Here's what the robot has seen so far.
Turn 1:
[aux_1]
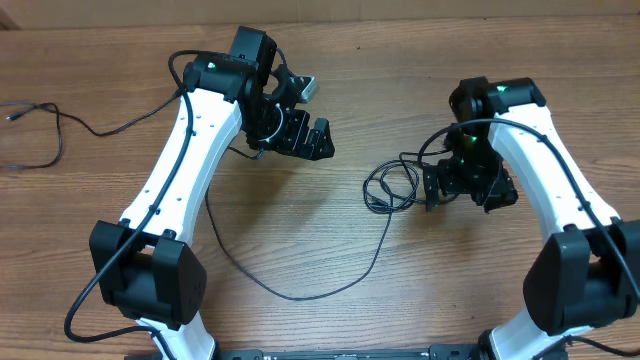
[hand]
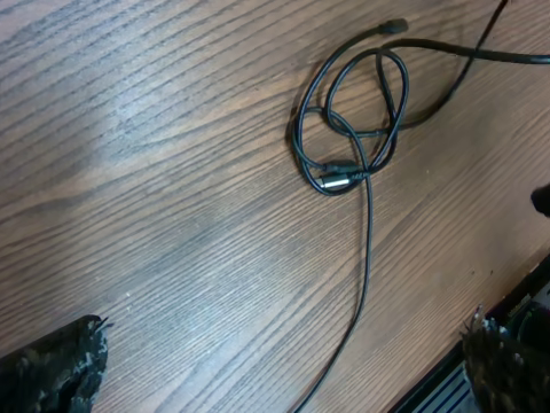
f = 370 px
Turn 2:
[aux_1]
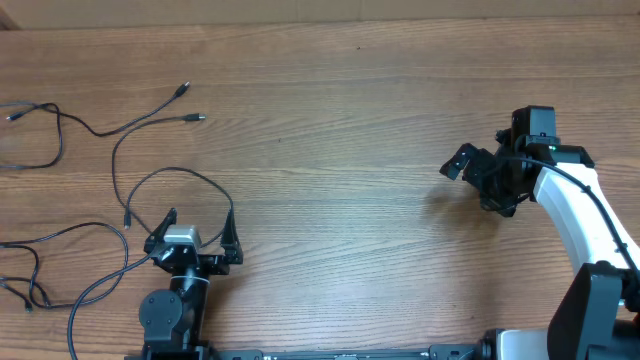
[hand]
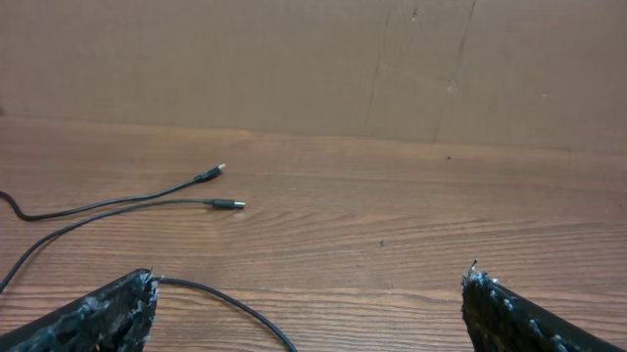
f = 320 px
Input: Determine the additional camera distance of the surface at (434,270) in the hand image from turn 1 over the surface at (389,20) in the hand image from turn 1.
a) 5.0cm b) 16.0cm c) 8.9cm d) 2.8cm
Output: c) 8.9cm
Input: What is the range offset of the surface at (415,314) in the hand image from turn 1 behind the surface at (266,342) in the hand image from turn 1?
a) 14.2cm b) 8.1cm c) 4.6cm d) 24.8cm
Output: b) 8.1cm
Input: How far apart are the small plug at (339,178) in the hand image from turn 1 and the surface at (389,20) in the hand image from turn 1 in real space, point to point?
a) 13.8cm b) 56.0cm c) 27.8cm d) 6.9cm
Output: a) 13.8cm
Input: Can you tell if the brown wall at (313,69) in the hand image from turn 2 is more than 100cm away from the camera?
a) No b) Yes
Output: a) No
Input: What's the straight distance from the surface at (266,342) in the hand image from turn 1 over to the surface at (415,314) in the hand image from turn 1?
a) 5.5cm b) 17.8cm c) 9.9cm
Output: b) 17.8cm
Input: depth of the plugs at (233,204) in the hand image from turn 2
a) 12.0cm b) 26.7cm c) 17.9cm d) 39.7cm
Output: d) 39.7cm
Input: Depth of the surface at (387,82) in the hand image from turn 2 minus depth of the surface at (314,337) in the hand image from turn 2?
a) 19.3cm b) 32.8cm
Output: b) 32.8cm
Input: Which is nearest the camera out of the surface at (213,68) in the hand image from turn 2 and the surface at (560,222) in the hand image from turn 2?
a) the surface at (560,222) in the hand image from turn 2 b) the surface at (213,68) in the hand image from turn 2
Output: a) the surface at (560,222) in the hand image from turn 2
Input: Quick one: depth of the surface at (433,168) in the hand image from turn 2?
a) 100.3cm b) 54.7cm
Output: b) 54.7cm
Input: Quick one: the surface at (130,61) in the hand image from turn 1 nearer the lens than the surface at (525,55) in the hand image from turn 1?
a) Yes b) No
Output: a) Yes
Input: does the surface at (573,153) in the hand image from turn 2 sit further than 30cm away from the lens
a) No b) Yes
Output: b) Yes
